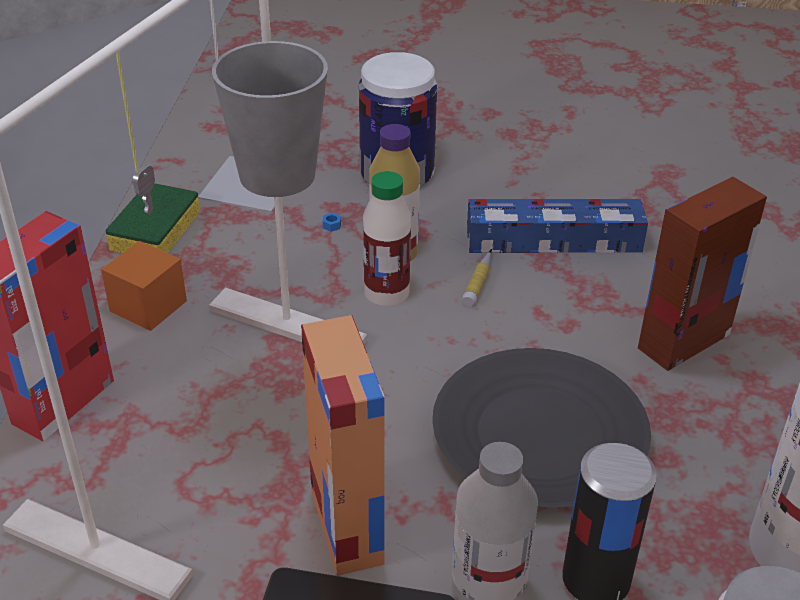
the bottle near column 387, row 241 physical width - 4.5 centimeters.
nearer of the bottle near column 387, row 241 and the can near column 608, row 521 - The can.
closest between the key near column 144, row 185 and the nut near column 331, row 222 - The key.
